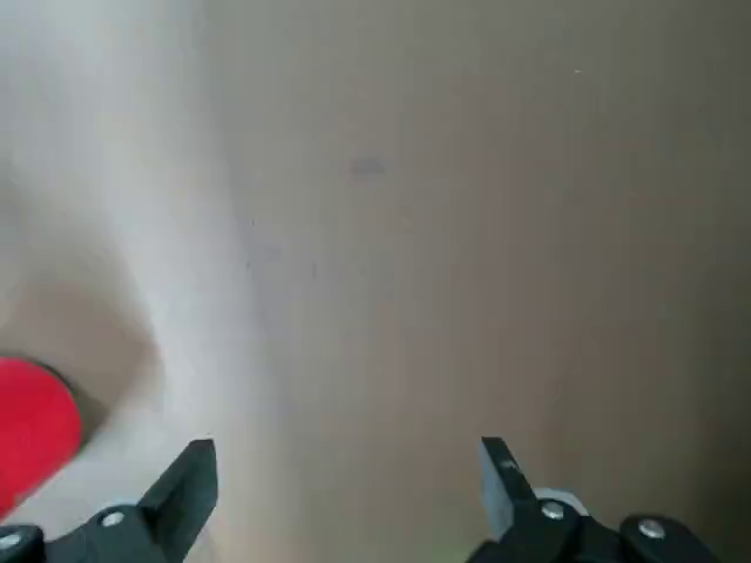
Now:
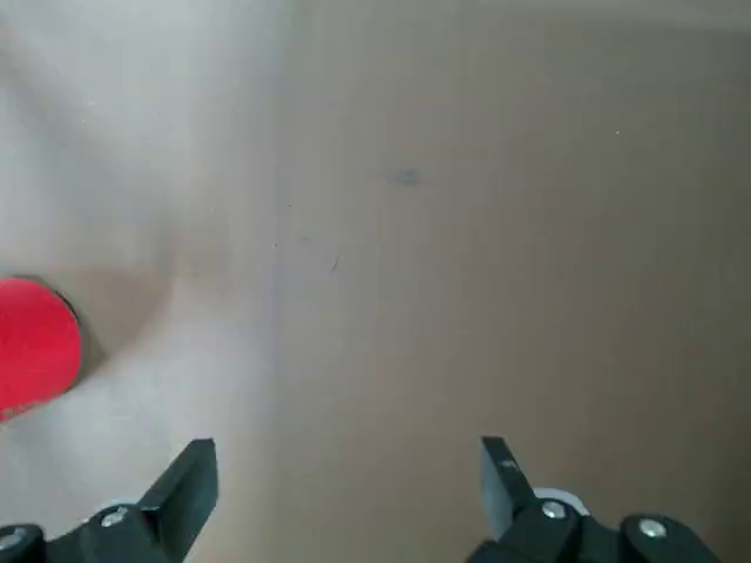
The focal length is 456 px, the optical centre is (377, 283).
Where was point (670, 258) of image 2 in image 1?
[650, 186]
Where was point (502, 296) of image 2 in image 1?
[488, 261]
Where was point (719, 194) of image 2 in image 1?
[689, 108]
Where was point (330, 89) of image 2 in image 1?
[263, 86]
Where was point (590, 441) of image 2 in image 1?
[602, 382]
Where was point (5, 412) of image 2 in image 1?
[15, 498]
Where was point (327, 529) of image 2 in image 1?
[366, 521]
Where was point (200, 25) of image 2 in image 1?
[104, 44]
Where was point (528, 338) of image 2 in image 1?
[522, 297]
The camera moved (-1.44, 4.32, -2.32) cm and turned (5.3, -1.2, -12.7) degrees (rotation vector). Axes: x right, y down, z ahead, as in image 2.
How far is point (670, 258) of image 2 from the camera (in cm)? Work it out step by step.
In image 1: (650, 186)
Lens distortion: small
Corrected for the turn = (650, 186) rotated by (-5.3, 1.2, 12.7) degrees = (671, 291)
Shift in y = 291 - 258 = 33 px
Pixels from centre = 291 - 283 = 8 px
Depth = (focal length · move down - pixels from centre · move ahead) / shift = (456 · 4.32 - 8 · (-2.32)) / 33 = (1969.92 - (-18.56)) / 33 = 1988.48 / 33 = 60.3 cm
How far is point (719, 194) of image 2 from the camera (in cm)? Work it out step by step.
In image 1: (689, 108)
Lens distortion: small
Corrected for the turn = (689, 108) rotated by (-5.3, 1.2, 12.7) degrees = (722, 225)
Shift in y = 225 - 194 = 31 px
Pixels from centre = 225 - 283 = -58 px
Depth = (focal length · move down - pixels from centre · move ahead) / shift = (456 · 4.32 - (-58) · (-2.32)) / 31 = (1969.92 - 134.56) / 31 = 1835.36 / 31 = 59.2 cm
